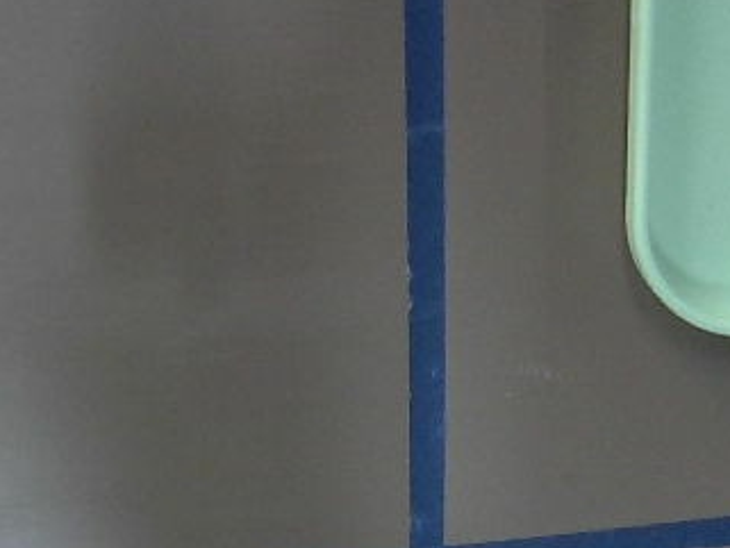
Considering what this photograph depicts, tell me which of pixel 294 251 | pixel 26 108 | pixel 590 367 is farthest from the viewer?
pixel 590 367

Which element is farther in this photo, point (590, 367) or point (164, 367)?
point (590, 367)

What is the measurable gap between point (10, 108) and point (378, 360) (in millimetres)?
111

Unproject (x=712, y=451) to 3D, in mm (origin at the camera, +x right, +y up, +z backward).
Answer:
(97, -50, -306)

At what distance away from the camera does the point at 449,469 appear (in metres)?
0.291

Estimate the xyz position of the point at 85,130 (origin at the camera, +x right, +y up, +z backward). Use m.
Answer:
(-0.066, 0.034, -0.250)

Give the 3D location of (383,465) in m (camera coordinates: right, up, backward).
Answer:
(0.005, -0.052, -0.287)

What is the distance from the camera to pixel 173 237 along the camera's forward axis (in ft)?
0.855

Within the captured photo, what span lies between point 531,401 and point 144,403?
104mm

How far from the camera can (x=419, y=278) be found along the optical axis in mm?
276

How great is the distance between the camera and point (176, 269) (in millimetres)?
263

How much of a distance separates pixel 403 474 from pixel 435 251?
62 mm

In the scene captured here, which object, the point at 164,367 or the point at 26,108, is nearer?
the point at 26,108

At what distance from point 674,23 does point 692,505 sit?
13.4cm

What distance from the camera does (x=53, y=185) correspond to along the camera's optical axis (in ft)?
0.825

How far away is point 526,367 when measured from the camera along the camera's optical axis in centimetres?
28.8

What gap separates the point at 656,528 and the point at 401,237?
0.116 metres

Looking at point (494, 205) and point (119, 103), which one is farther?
point (494, 205)

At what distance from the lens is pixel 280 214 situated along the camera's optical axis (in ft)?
0.867

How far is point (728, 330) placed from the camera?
281mm

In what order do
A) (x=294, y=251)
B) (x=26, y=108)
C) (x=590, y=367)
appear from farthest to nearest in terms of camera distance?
1. (x=590, y=367)
2. (x=294, y=251)
3. (x=26, y=108)

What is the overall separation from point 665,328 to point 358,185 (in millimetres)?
94

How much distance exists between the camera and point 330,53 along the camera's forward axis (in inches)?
10.14
